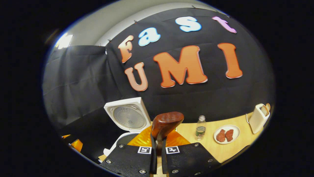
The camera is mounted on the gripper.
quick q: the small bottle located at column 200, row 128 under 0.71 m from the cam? yep
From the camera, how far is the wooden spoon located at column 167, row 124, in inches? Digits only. 2.9
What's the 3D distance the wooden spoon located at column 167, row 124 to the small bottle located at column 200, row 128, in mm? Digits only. 394
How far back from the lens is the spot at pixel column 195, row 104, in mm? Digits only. 562
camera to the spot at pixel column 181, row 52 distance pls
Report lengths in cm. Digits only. 48.9
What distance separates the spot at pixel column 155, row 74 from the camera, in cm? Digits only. 64.7
